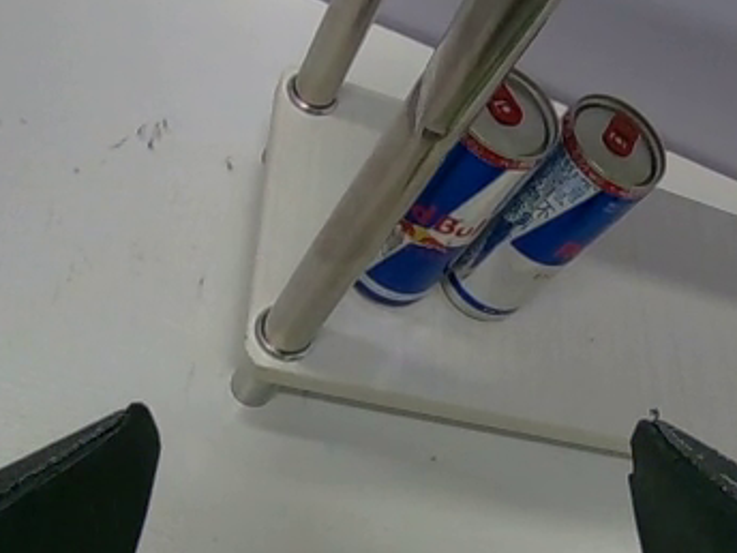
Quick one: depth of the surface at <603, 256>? 0.524 m.
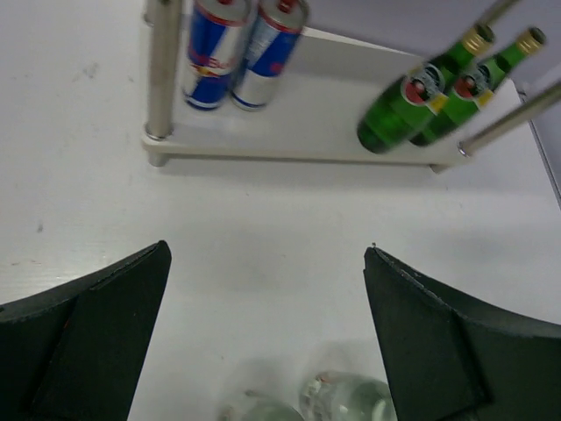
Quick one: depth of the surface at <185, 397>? 0.356 m.
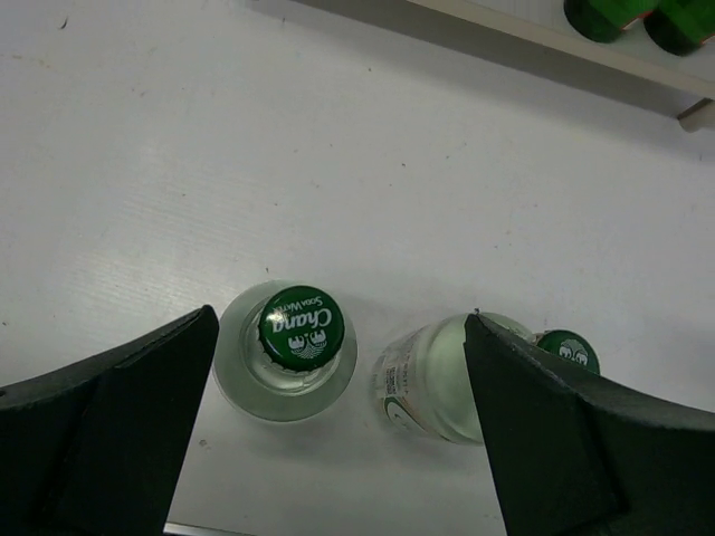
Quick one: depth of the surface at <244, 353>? 0.164 m.
